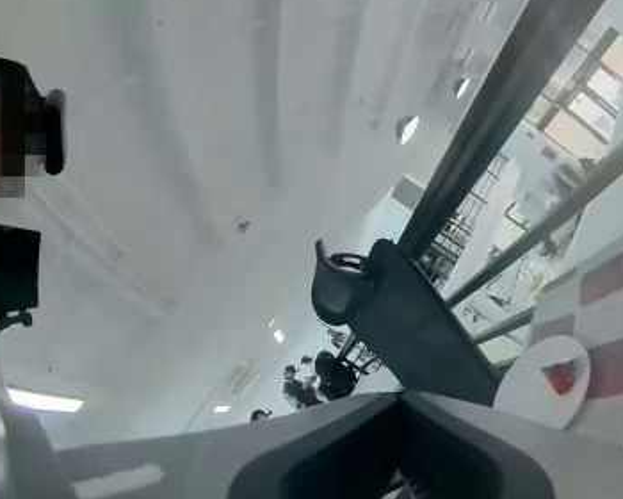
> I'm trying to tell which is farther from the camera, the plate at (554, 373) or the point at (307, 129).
the point at (307, 129)
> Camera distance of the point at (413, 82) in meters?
approximately 5.10 m
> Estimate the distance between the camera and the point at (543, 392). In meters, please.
approximately 0.23 m
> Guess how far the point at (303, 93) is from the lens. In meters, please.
approximately 3.99 m
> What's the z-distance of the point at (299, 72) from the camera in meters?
approximately 3.70 m
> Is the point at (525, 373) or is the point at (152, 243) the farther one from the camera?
the point at (152, 243)
